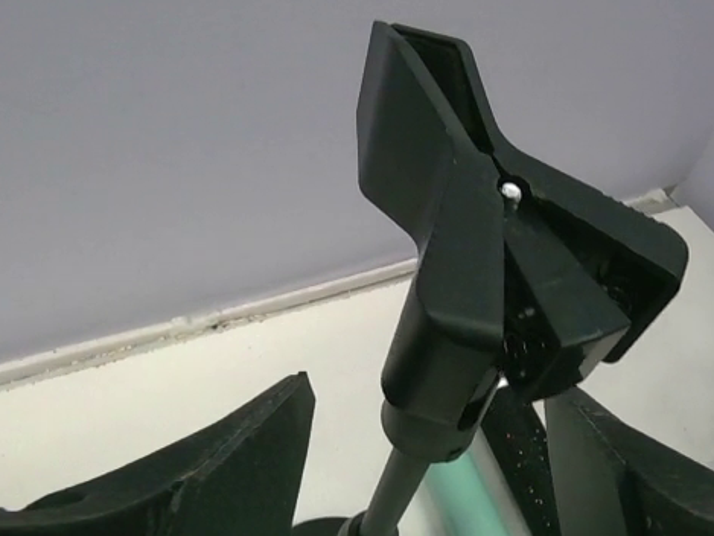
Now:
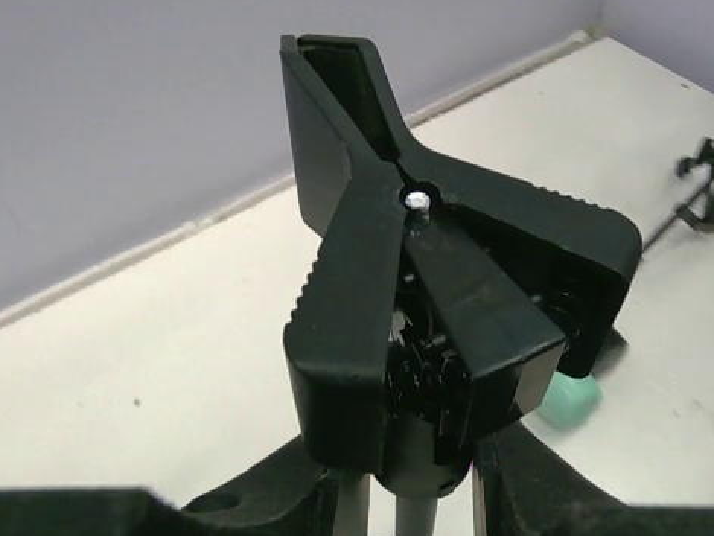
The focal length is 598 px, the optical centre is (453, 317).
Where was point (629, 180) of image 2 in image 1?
[689, 399]
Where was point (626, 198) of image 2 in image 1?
[682, 424]
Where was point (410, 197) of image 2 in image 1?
moved
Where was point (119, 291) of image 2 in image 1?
[66, 399]
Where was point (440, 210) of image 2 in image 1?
moved
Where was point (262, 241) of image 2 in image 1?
[261, 372]
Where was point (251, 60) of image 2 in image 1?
[314, 166]
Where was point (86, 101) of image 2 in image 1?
[95, 180]
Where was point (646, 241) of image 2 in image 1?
hidden
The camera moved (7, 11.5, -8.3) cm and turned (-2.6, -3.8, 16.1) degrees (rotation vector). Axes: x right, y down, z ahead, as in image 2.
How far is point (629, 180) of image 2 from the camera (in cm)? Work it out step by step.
Same point in image 1: (689, 399)
Lens distortion: small
With the camera's turn undone = (689, 399) rotated by (2.6, 3.8, -16.1) degrees = (745, 298)
Parallax in y = 298 − 180 = 118 px
Pixels from centre = 298 − 317 = -19 px
Depth = (focal length × move down − pixels from centre × move ahead) ÷ parallax = (598 × 11.5 − (-19) × (-8.3)) ÷ 118 = (6877 − 157.7) ÷ 118 = 6719.3 ÷ 118 = 56.9 cm
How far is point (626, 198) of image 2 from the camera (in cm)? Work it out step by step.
Same point in image 1: (682, 424)
Lens distortion: small
With the camera's turn undone = (682, 424) rotated by (2.6, 3.8, -16.1) degrees = (745, 324)
Parallax in y = 324 − 198 = 126 px
Pixels from centre = 324 − 317 = 7 px
Depth = (focal length × move down − pixels from centre × move ahead) ÷ parallax = (598 × 11.5 − 7 × (-8.3)) ÷ 126 = (6877 − (-58.1)) ÷ 126 = 6935.1 ÷ 126 = 55.0 cm
